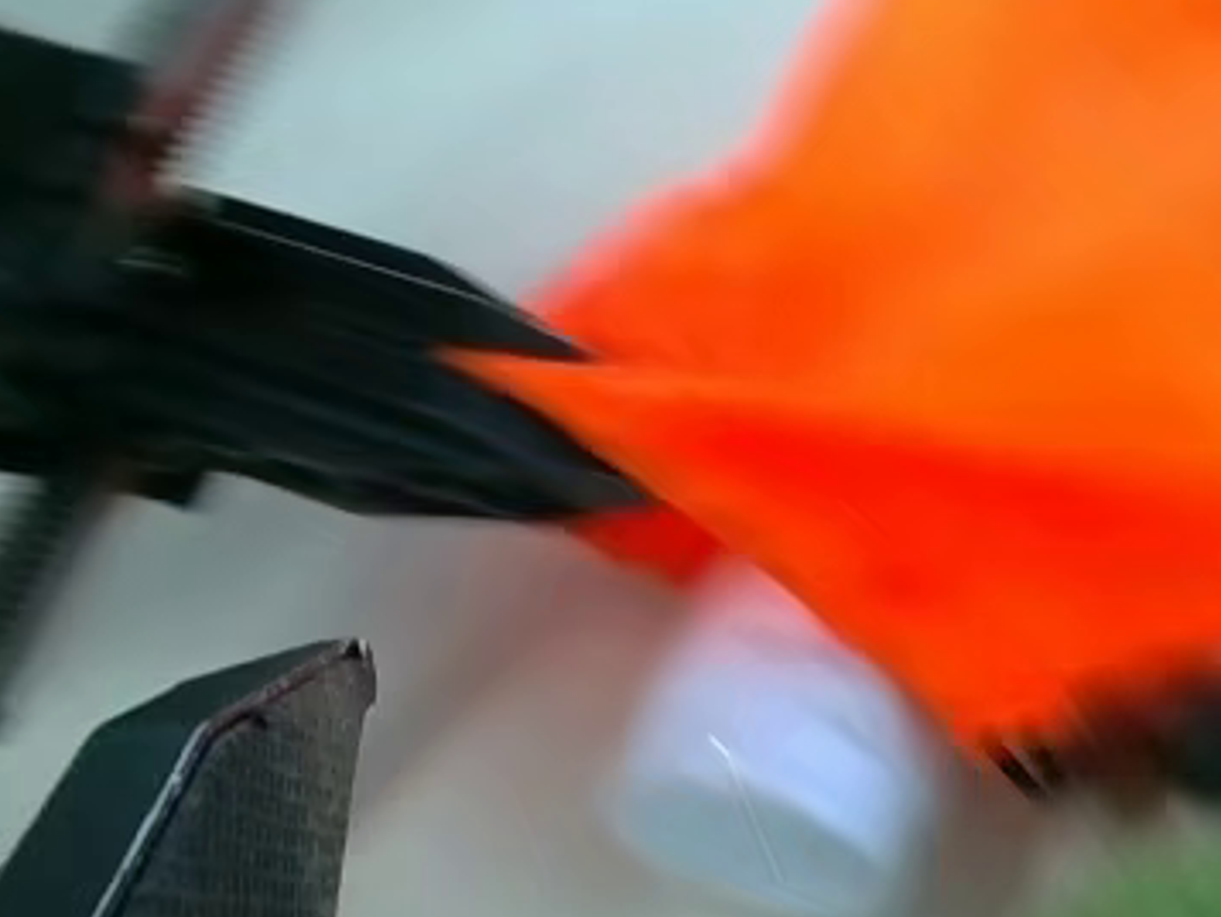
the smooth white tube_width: 0.042 meters
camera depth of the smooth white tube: 0.169 meters
